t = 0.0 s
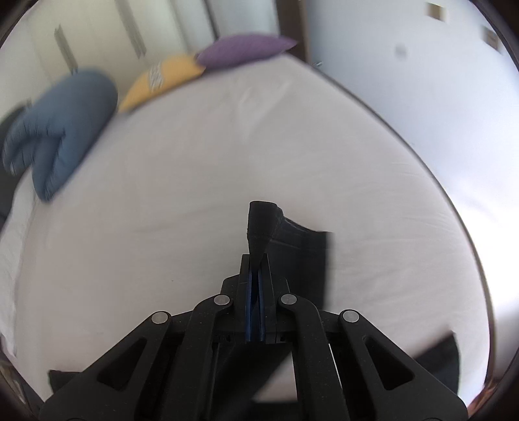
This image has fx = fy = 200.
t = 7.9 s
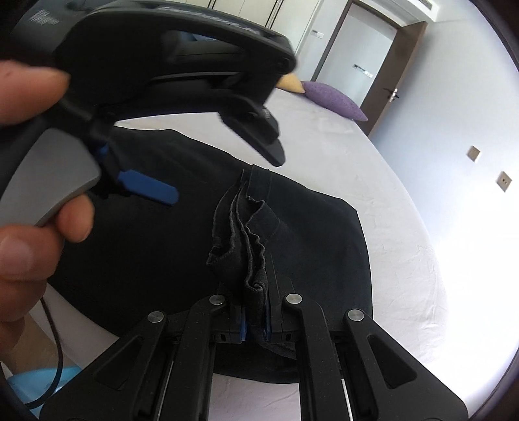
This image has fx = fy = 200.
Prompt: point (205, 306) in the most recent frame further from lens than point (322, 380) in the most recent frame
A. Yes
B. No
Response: A. Yes

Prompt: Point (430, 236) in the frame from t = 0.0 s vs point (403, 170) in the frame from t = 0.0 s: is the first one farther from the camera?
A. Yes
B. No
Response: B. No

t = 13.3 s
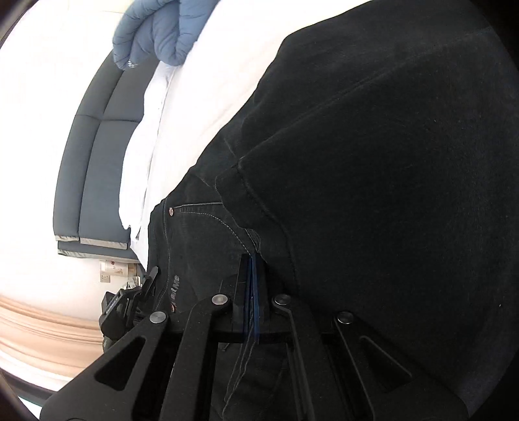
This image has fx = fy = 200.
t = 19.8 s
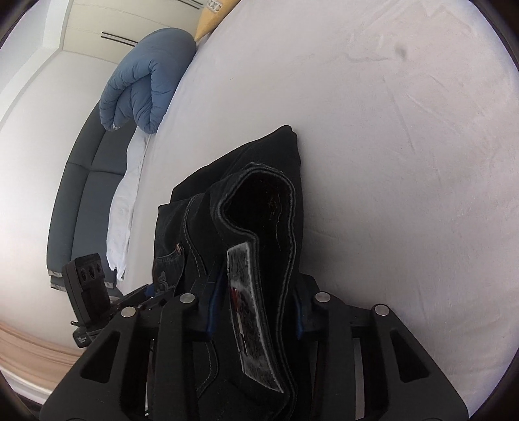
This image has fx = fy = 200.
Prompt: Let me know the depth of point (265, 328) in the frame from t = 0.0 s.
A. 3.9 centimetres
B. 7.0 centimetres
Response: B. 7.0 centimetres

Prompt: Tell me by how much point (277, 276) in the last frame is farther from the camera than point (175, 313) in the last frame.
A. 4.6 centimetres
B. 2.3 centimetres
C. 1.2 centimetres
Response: B. 2.3 centimetres

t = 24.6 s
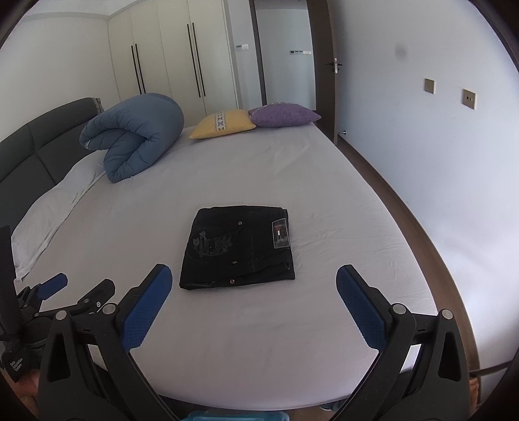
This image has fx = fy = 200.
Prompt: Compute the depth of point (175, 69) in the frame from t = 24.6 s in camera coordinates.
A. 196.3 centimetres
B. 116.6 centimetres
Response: A. 196.3 centimetres

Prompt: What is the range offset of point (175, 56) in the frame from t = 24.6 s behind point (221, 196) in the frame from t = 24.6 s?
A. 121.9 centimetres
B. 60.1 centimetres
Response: A. 121.9 centimetres

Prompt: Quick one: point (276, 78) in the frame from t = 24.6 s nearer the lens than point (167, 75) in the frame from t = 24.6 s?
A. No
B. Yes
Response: A. No

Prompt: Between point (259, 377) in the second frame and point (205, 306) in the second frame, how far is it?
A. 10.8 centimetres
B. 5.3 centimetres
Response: A. 10.8 centimetres

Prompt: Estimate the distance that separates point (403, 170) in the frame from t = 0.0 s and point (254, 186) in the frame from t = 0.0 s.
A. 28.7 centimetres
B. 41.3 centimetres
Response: A. 28.7 centimetres

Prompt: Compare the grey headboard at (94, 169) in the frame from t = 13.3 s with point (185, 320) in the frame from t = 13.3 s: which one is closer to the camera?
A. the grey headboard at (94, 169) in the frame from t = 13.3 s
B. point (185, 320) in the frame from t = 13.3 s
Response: B. point (185, 320) in the frame from t = 13.3 s

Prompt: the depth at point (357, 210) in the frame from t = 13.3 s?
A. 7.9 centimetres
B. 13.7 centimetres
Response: A. 7.9 centimetres

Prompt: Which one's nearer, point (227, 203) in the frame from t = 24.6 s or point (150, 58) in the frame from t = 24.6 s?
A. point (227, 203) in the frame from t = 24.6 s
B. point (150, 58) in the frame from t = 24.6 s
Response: A. point (227, 203) in the frame from t = 24.6 s

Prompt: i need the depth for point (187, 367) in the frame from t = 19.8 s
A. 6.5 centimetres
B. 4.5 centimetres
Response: B. 4.5 centimetres

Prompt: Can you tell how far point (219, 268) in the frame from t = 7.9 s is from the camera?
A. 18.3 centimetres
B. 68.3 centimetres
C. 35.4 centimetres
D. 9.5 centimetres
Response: D. 9.5 centimetres

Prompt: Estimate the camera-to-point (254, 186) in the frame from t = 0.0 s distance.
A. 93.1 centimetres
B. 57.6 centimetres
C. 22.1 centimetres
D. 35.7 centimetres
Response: D. 35.7 centimetres

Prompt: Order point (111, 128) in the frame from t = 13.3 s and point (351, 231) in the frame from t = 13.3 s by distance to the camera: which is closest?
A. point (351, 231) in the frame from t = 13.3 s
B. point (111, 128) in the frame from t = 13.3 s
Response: A. point (351, 231) in the frame from t = 13.3 s

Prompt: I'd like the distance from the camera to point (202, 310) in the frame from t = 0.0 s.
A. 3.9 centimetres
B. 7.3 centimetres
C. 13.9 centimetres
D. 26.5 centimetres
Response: B. 7.3 centimetres

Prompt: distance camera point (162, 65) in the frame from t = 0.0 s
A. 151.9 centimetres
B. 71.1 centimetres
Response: B. 71.1 centimetres

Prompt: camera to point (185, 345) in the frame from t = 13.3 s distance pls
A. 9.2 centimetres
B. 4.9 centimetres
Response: B. 4.9 centimetres

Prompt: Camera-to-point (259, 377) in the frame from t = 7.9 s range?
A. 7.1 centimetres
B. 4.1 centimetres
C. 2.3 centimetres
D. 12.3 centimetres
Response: D. 12.3 centimetres

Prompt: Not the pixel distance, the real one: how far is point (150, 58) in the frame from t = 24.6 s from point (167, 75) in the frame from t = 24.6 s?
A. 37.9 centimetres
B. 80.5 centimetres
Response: A. 37.9 centimetres

